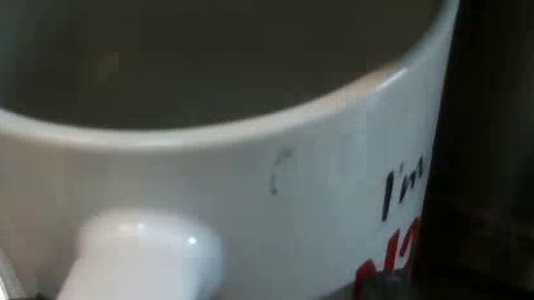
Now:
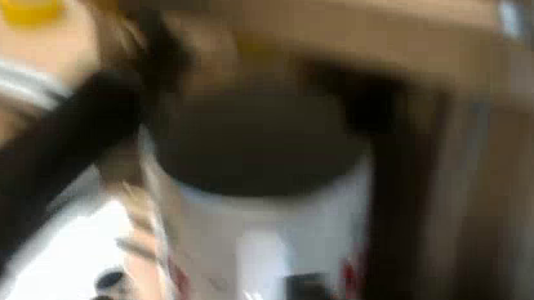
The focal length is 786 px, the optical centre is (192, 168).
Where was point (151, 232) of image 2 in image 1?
hidden
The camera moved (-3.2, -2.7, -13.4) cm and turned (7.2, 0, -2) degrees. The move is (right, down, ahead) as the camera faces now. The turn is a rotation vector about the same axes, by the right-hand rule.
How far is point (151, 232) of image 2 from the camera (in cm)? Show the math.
In image 1: hidden, so can't triangulate
Depth ≈ 39.0 cm
